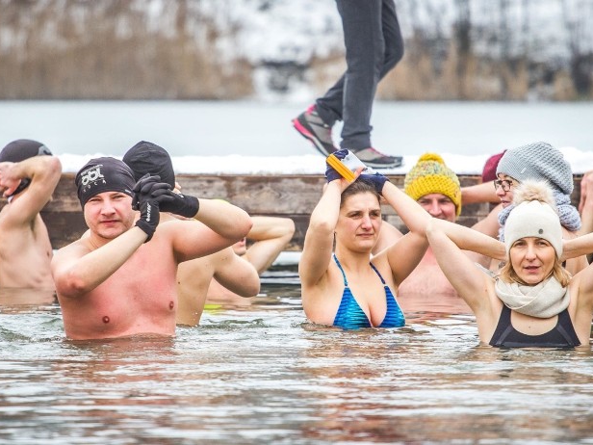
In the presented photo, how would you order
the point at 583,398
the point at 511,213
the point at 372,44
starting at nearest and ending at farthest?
the point at 583,398 < the point at 511,213 < the point at 372,44

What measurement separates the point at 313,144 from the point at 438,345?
292 inches

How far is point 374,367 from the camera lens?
1424 centimetres

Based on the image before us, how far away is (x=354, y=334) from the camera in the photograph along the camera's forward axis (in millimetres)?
16454

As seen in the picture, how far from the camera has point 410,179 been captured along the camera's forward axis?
20.5m

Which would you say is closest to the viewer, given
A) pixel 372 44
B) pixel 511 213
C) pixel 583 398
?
pixel 583 398

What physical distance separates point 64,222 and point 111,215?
813 cm

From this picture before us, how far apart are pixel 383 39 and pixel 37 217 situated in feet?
9.74

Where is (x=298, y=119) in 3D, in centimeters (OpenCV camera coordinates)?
(2, -83, 2298)

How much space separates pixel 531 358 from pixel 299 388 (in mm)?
1752

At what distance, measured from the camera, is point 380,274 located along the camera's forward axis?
17.2 meters

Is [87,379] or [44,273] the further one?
[44,273]

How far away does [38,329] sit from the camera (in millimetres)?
17404

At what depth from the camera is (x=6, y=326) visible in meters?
17.7

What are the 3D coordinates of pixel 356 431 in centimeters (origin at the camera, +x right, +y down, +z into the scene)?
(24, 82, 1122)

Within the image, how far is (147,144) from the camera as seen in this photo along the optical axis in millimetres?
16592

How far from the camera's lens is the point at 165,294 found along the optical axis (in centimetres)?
1576

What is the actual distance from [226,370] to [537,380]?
1.68 m

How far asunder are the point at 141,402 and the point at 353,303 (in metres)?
4.65

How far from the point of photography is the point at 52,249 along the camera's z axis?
23.1m

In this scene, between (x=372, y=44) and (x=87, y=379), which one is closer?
(x=87, y=379)

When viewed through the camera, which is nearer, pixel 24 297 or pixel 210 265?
pixel 210 265

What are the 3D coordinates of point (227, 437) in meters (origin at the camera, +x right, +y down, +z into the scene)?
(-0.27, 0.83, 11.03)
